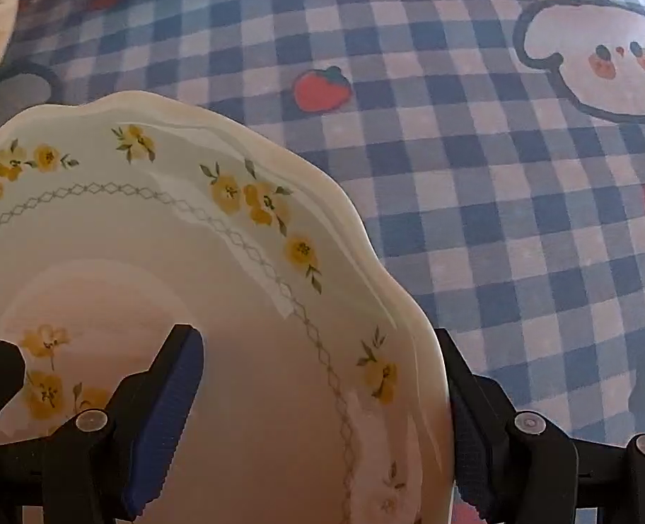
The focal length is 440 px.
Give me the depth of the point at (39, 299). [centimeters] Roughly 12.8 cm from the viewpoint.
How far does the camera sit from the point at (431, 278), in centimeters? About 14.4 cm.
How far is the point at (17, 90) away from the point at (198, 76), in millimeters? I'd say 108 mm.
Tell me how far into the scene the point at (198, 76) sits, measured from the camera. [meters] 0.168 m or so.
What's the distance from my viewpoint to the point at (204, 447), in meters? The point at (204, 447) sits about 0.112 m away.
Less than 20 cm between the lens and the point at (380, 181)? yes
